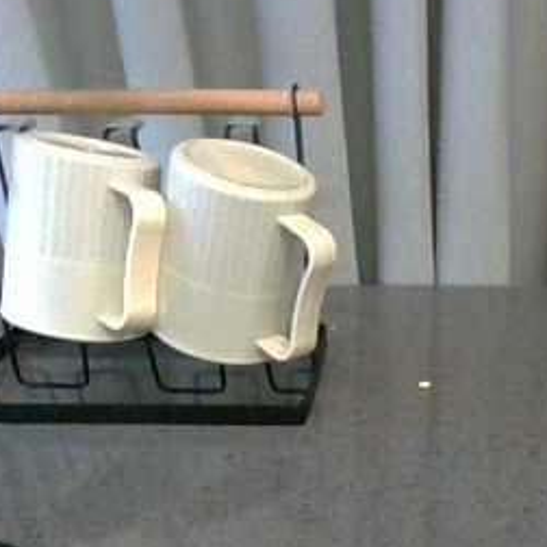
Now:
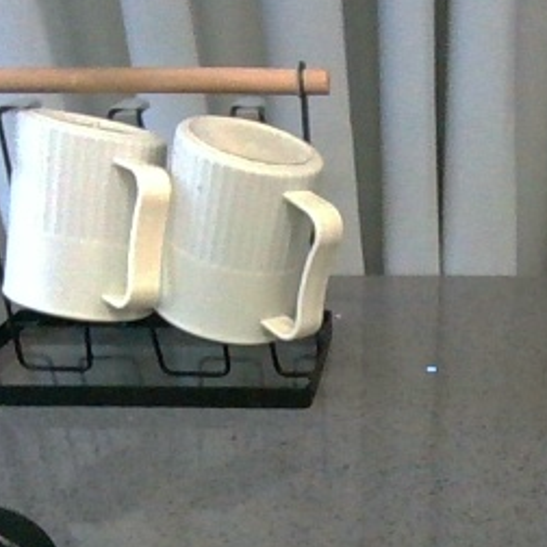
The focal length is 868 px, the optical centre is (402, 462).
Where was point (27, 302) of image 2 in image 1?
[24, 324]
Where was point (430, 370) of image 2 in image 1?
[424, 384]
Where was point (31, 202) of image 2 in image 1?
[28, 227]
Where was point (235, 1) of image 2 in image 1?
[229, 13]
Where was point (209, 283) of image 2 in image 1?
[204, 304]
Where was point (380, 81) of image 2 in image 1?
[374, 92]
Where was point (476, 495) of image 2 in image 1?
[469, 515]
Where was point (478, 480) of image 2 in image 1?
[471, 499]
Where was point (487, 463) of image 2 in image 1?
[479, 481]
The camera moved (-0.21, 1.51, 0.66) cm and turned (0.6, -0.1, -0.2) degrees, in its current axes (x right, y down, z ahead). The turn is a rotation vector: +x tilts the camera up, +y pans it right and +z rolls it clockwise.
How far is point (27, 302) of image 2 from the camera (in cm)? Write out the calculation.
In image 1: (24, 324)
Lens distortion: small
Without the rotation = (24, 324) rotated by (-0.6, 0.1, 0.2) degrees = (27, 332)
Shift in y = 332 - 302 = 30 px
Pixels from centre = 332 - 462 = -130 px
Depth = (focal length * move down - pixels from centre * move ahead) / shift = (868 * 1.51 - (-130) * 0.66) / 30 = (1310.68 - (-85.8)) / 30 = 1396.48 / 30 = 46.5 cm
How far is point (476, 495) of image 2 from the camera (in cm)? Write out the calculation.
In image 1: (469, 515)
Lens distortion: small
Without the rotation = (469, 515) rotated by (-0.6, 0.1, 0.2) degrees = (470, 524)
Shift in y = 524 - 495 = 29 px
Pixels from centre = 524 - 462 = 62 px
Depth = (focal length * move down - pixels from centre * move ahead) / shift = (868 * 1.51 - 62 * 0.66) / 29 = (1310.68 - 40.92) / 29 = 1269.76 / 29 = 43.8 cm
